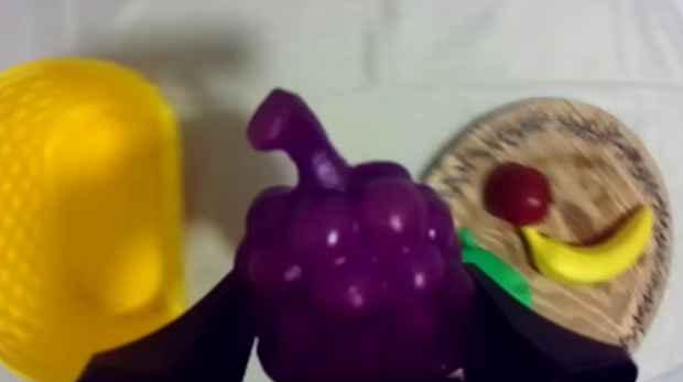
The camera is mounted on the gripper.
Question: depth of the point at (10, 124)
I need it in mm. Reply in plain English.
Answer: From the viewpoint of this photo, the point at (10, 124) is 267 mm away.

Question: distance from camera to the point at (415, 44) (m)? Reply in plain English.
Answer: The z-distance from the camera to the point at (415, 44) is 0.345 m.

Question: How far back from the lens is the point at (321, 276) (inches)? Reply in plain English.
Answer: The point at (321, 276) lies at roughly 4.1 in from the camera.

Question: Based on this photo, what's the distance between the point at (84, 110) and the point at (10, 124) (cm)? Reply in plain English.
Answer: Between the point at (84, 110) and the point at (10, 124), the distance is 7.2 cm.

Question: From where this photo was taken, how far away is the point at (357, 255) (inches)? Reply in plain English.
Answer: The point at (357, 255) lies at roughly 4.2 in from the camera.

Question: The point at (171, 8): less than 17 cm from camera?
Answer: no

